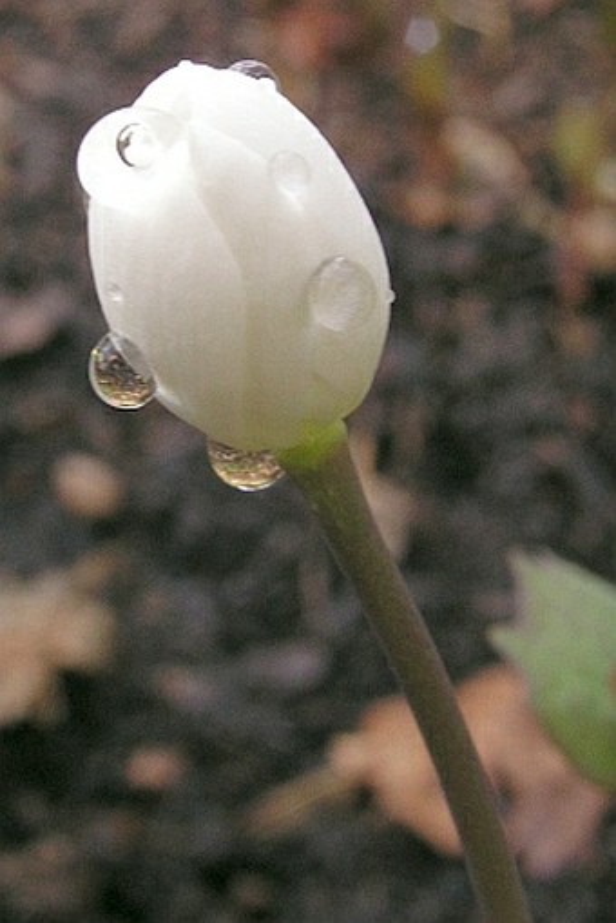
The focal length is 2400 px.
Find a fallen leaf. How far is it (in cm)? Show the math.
Pixel: (508, 760)
Edges: (345, 735), (602, 815)
Apparent size = √((602 - 345)² + (815 - 735)²) = 269 px
True size ≈ 2.6 cm
Depth = focal length × true size / apparent size = 2400 × 2.6 / 269 = 23.2 cm
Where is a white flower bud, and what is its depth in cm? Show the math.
Pixel: (234, 258)
Edges: (158, 80), (310, 425)
Apparent size = √((310 - 158)² + (425 - 80)²) = 377 px
True size ≈ 1.8 cm
Depth = focal length × true size / apparent size = 2400 × 1.8 / 377 = 11.5 cm
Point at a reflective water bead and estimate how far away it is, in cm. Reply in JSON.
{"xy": [341, 294], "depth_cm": 11.6}
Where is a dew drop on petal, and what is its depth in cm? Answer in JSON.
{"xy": [120, 372], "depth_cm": 12.5}
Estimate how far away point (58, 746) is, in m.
0.239
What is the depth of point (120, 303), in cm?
11.6
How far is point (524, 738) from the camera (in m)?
0.239
